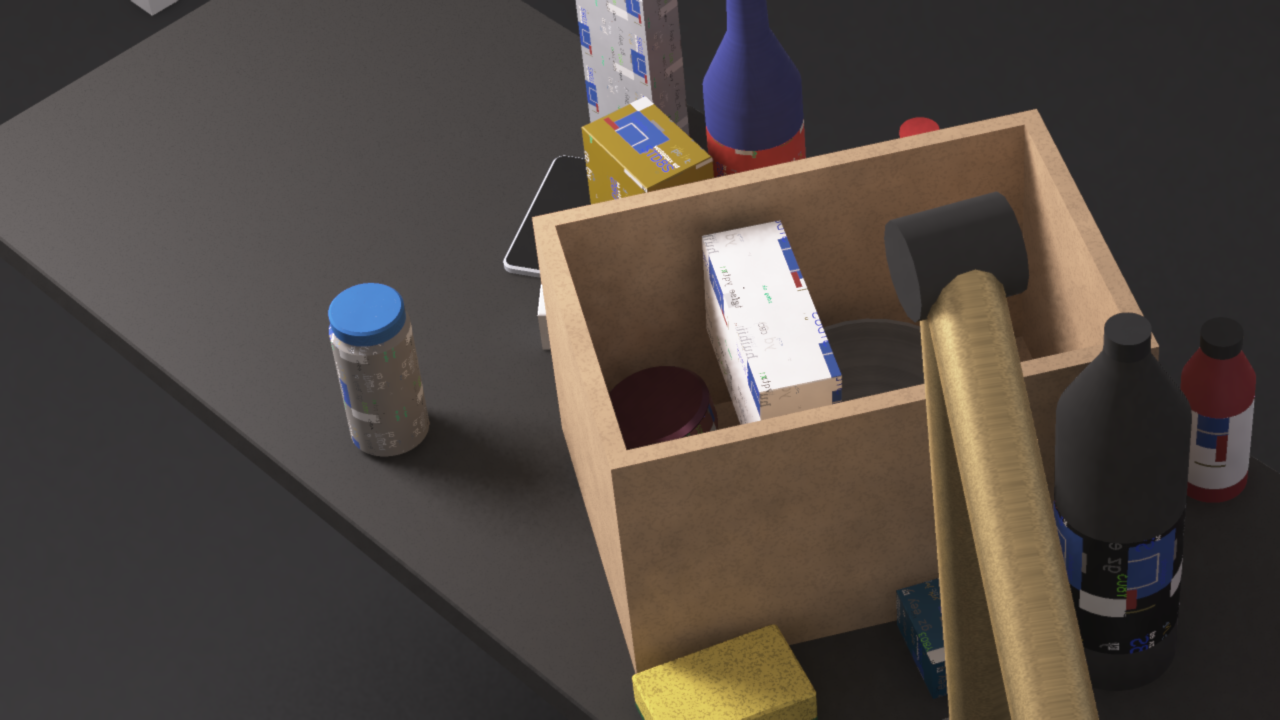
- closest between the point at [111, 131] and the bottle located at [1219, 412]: the bottle located at [1219, 412]
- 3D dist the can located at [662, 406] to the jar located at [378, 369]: 21 cm
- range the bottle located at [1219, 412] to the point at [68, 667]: 161 cm
